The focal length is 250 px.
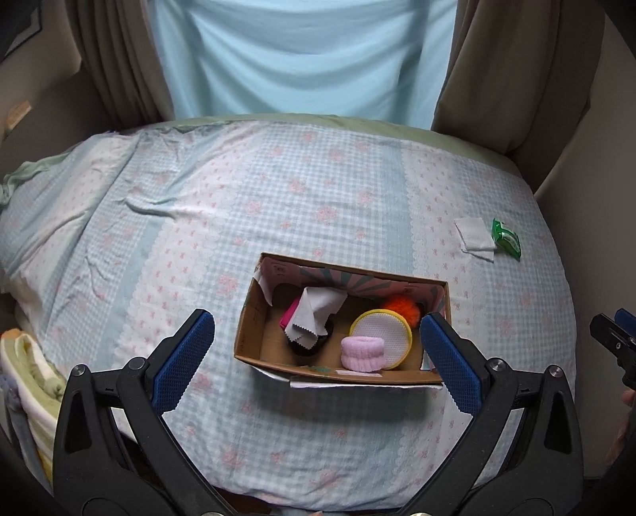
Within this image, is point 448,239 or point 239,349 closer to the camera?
point 239,349

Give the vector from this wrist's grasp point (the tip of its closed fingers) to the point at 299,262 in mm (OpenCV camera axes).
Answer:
(-29, -4, 259)

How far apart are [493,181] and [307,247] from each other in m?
0.640

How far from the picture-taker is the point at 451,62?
56.9 centimetres

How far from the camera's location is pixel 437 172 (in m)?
0.636

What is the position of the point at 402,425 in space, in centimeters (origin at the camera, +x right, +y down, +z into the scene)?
(14.6, 31.8, 32.0)

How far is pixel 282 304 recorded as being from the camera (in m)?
0.443

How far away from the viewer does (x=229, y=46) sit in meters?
0.728

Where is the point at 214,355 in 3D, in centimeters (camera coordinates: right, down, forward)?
(-19.0, 20.6, 38.7)

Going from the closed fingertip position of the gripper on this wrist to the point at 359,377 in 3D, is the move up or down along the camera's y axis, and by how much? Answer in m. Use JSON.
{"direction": "down", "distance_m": 0.150}

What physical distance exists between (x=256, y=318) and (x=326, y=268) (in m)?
0.140

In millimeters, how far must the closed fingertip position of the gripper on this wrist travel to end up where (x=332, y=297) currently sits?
272

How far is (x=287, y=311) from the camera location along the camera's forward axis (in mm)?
393

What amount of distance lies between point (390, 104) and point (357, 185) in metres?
0.598

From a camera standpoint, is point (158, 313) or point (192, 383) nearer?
point (192, 383)

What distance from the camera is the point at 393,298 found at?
396mm

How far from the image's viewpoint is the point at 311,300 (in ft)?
1.253

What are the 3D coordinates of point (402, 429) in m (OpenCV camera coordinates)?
(0.147, 0.323, 0.316)

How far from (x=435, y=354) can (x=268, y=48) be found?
109.3 cm

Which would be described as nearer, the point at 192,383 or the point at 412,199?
the point at 192,383

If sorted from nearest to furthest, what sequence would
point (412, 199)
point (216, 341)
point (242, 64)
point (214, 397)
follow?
point (214, 397) < point (216, 341) < point (412, 199) < point (242, 64)

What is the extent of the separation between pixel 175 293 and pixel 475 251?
68.8cm

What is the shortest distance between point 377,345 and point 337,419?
156 mm

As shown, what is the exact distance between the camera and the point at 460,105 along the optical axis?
2.161ft

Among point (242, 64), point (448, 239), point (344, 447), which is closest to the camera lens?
point (344, 447)

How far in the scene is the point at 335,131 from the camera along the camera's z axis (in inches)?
28.08

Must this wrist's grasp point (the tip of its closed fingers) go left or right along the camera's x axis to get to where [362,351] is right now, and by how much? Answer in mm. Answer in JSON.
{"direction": "right", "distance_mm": 66}
